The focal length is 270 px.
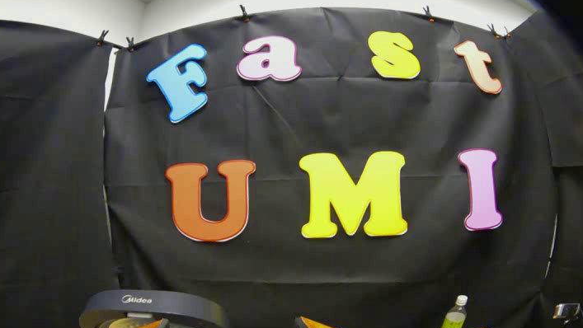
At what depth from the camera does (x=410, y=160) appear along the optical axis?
75.5 centimetres

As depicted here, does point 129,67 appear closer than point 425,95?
No

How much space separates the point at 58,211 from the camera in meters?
0.60

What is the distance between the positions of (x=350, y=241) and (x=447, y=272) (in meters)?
0.35

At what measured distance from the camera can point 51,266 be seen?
0.52m

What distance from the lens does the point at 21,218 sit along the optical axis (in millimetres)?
468

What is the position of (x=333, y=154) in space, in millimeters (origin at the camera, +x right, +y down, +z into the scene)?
(128, -35, 792)

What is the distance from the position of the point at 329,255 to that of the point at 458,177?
1.630 ft

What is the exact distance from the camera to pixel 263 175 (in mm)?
804

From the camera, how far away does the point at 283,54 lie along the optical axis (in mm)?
861

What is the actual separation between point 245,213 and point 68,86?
85.6 cm

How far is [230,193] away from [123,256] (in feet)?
1.67

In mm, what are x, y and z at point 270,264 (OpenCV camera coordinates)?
(-58, 341, 739)

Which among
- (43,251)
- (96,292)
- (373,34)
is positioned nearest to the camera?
(43,251)

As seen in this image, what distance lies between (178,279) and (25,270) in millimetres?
546

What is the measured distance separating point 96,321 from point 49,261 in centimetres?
64.8

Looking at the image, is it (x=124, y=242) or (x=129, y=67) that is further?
(x=129, y=67)

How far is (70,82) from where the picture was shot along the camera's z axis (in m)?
0.69

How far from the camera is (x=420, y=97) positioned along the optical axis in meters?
0.78

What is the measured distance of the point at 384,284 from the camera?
684 millimetres

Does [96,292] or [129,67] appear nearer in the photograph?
[96,292]

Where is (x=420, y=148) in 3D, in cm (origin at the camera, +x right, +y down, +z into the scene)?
(40.2, -6.9, 75.5)

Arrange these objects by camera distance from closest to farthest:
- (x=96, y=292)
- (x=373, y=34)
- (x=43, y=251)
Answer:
(x=43, y=251) → (x=96, y=292) → (x=373, y=34)
